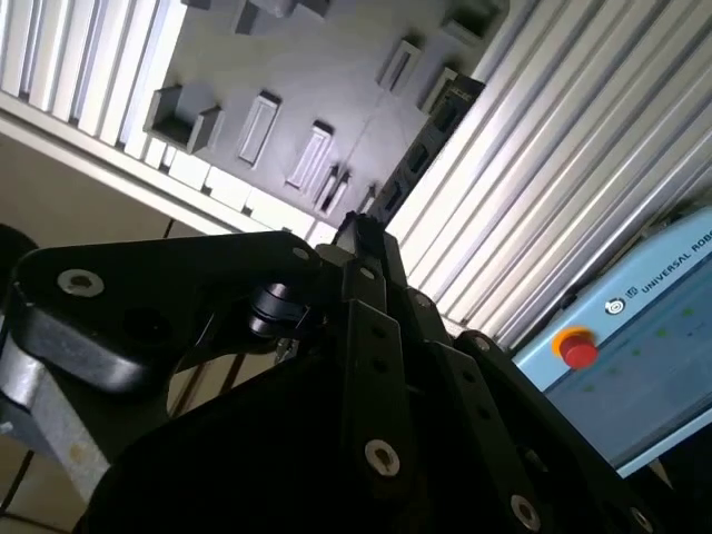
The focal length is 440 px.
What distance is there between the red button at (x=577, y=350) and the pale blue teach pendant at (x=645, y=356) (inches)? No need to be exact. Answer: 3 in
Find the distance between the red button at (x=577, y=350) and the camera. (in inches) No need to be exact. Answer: 15 in
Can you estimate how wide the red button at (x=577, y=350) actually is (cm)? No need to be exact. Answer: 3 cm
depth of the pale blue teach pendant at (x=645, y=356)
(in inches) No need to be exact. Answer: 16 in
